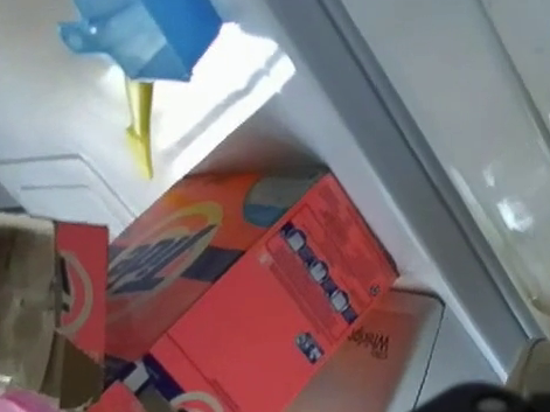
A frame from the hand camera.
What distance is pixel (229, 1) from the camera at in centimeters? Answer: 54.3
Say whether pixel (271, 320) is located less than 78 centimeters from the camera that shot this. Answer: yep
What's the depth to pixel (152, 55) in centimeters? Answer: 55.9
